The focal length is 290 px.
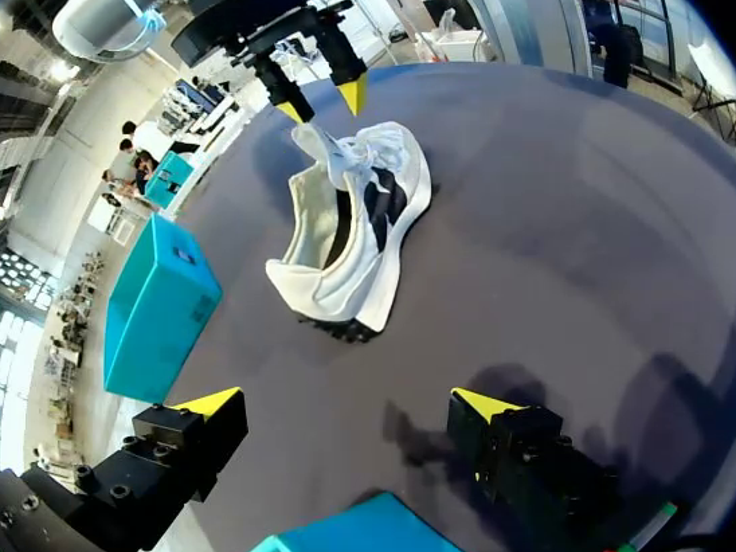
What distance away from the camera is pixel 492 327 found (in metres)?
0.233

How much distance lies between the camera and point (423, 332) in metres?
0.262

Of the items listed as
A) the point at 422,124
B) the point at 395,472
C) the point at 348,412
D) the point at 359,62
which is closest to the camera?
the point at 359,62

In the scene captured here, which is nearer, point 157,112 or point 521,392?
point 521,392

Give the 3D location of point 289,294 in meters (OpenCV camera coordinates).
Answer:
(-0.066, 0.016, 0.232)

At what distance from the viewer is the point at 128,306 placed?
59.8 centimetres

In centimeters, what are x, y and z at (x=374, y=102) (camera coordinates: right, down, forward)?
(1.8, -35.3, 50.2)

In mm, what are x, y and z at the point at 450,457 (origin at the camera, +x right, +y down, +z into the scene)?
(72, 151, 197)

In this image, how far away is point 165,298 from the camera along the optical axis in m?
0.377

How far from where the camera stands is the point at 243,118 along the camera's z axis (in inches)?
51.94

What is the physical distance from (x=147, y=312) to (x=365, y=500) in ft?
1.379

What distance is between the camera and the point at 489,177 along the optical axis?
30.0cm

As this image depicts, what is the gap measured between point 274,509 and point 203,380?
0.248 m

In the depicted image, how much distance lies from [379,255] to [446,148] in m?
0.201

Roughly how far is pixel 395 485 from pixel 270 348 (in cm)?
23.0

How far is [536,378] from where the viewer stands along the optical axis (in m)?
0.194

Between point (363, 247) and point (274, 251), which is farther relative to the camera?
point (274, 251)

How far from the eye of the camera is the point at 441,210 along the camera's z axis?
0.314m

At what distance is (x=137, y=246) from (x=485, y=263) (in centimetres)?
79.7

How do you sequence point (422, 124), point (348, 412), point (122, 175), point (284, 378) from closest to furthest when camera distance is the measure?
point (348, 412) < point (284, 378) < point (422, 124) < point (122, 175)

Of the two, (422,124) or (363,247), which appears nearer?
(363,247)

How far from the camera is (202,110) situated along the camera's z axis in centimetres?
376.2

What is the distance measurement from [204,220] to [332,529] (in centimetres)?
75.4
